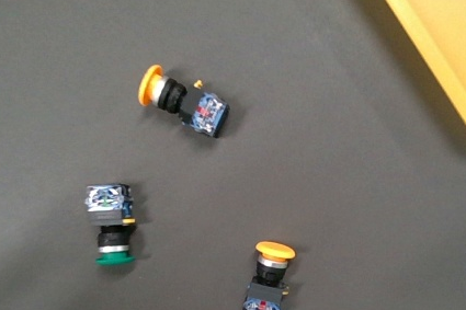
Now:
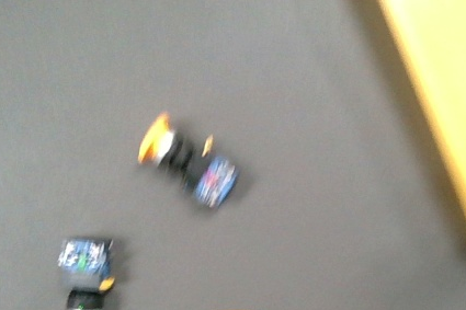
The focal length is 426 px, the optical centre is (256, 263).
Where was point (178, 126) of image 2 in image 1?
[169, 74]
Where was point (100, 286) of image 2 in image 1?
[122, 222]
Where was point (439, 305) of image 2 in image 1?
[440, 206]
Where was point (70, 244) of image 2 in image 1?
[93, 190]
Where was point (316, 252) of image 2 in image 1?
[311, 170]
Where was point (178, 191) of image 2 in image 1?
[178, 132]
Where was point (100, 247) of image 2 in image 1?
[118, 187]
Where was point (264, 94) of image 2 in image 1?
[242, 32]
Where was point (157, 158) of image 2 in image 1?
[153, 102]
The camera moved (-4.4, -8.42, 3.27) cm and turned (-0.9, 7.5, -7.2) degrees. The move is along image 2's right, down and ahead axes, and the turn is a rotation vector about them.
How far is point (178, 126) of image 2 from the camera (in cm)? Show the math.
Match in image 1: (169, 74)
Lens distortion: small
Without the rotation = (169, 74) rotated by (0.9, -7.5, 7.2) degrees = (134, 46)
Parallax in y = 46 - 126 = -80 px
Pixels from centre = 46 - 263 = -217 px
Depth = (focal length × move down - pixels from centre × move ahead) / parallax = (426 × (-8.42) - (-217) × 3.27) / (-80) = (-3586.92 - (-709.59)) / (-80) = -2877.33 / (-80) = 36.0 cm
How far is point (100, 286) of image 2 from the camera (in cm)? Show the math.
Match in image 1: (122, 222)
Lens distortion: small
Without the rotation = (122, 222) rotated by (0.9, -7.5, 7.2) degrees = (65, 192)
Parallax in y = 192 - 286 = -94 px
Pixels from centre = 192 - 263 = -71 px
Depth = (focal length × move down - pixels from centre × move ahead) / parallax = (426 × (-8.42) - (-71) × 3.27) / (-94) = (-3586.92 - (-232.17)) / (-94) = -3354.75 / (-94) = 35.7 cm
